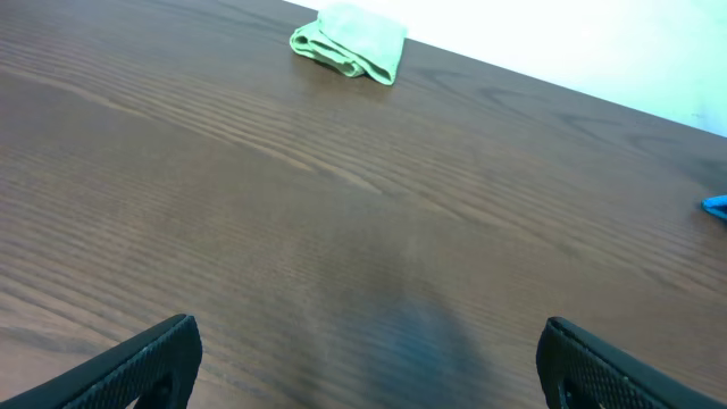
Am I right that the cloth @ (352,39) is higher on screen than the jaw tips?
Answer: yes
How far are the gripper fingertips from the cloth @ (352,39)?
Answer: approximately 41.5 cm
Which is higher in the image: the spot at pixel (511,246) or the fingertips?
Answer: the spot at pixel (511,246)
